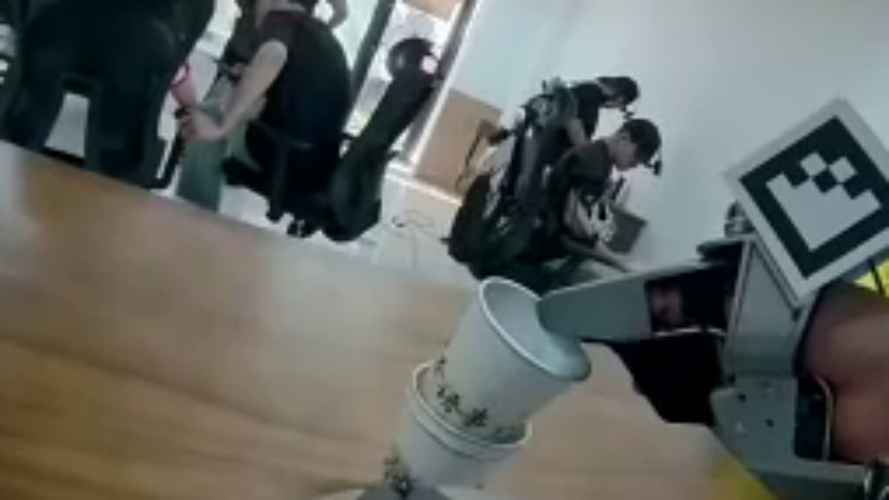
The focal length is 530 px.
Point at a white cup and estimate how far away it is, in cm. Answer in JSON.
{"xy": [505, 368], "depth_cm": 24.4}
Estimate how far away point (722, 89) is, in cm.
303.2
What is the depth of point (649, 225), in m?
3.305
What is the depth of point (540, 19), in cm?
529.8
